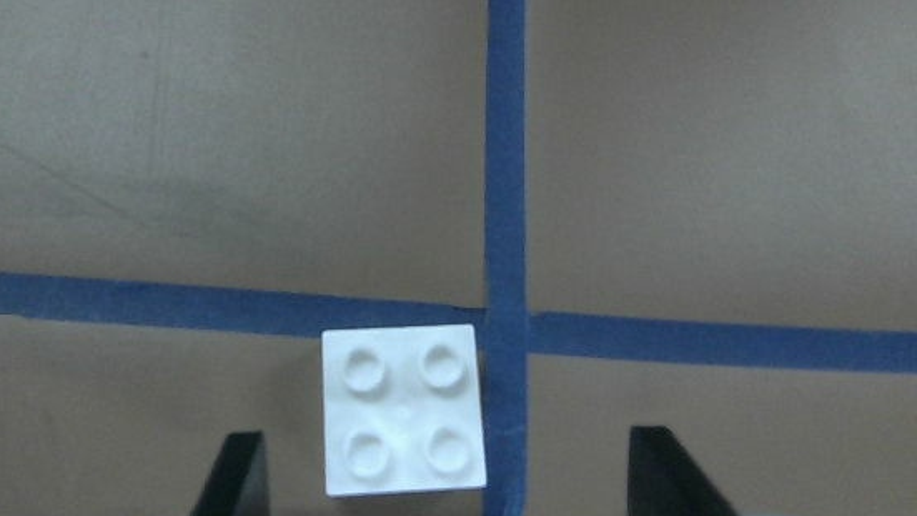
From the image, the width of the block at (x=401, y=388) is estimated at 3.2 centimetres.
